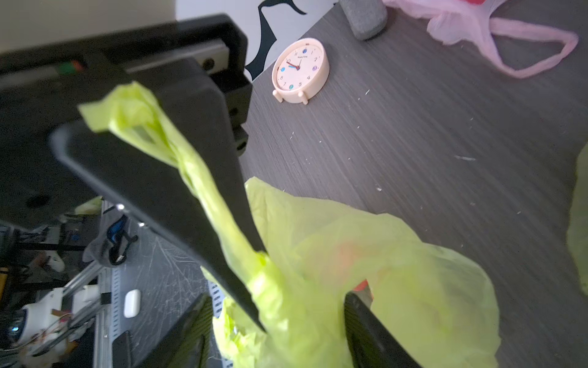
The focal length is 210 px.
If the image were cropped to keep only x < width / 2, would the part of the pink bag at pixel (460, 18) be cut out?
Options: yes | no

yes

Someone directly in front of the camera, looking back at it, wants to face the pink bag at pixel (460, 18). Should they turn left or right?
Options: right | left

left

